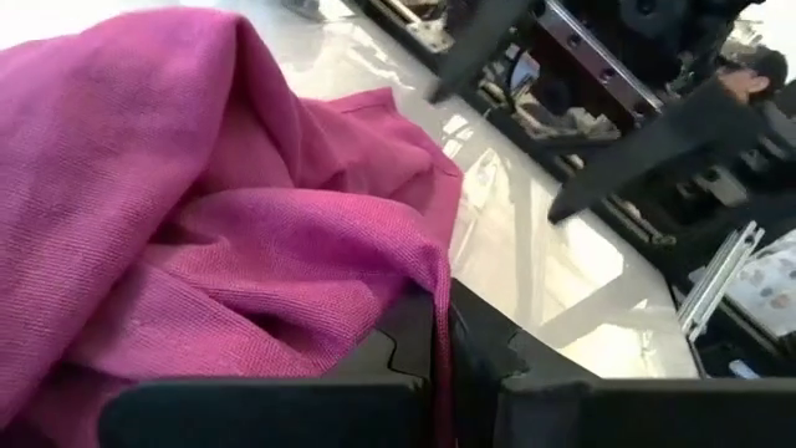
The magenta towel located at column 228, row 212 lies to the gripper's left.
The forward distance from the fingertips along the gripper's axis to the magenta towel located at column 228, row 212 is 0.4 inches.
